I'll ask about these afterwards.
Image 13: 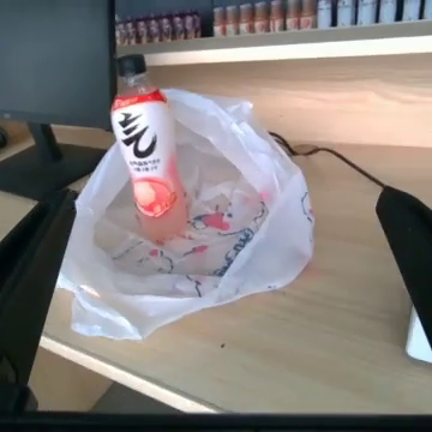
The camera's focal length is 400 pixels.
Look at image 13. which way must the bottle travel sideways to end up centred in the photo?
right
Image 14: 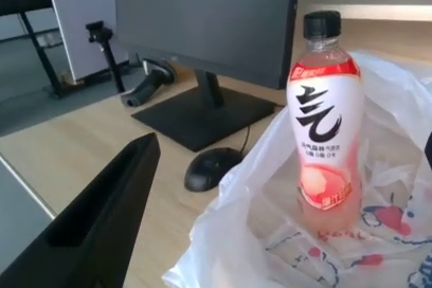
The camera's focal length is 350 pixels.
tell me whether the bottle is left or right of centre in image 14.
right
